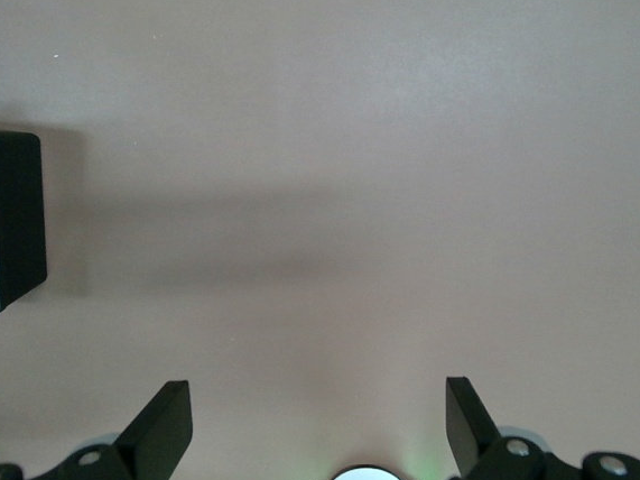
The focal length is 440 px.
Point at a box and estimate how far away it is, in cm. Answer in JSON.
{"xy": [10, 221], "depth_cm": 55.7}
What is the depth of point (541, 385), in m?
0.681
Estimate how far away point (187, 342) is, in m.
0.684
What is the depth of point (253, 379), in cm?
69.5
